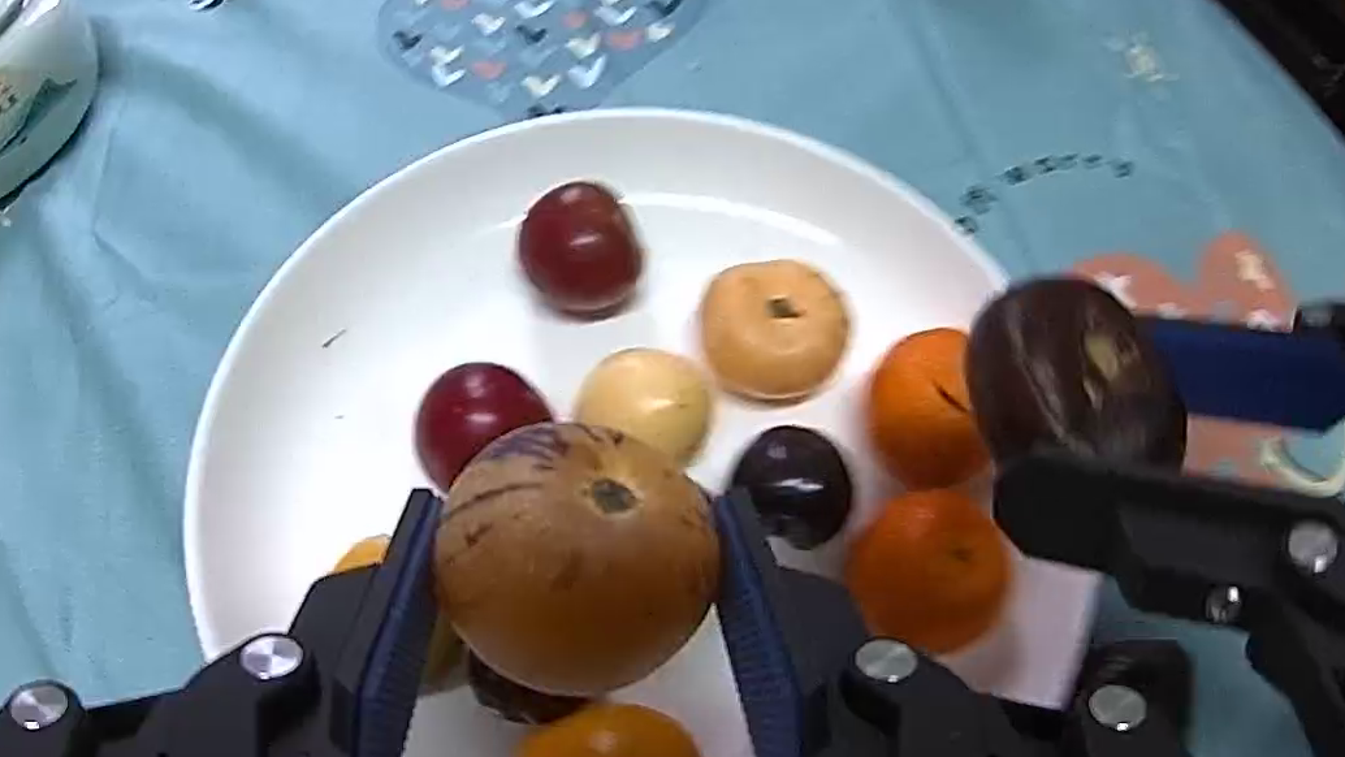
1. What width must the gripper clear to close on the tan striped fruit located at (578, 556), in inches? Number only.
1.5
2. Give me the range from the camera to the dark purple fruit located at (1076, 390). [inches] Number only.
3.9
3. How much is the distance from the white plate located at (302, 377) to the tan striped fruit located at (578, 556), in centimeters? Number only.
16.2
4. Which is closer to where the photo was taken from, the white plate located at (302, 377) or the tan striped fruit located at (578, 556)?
tan striped fruit
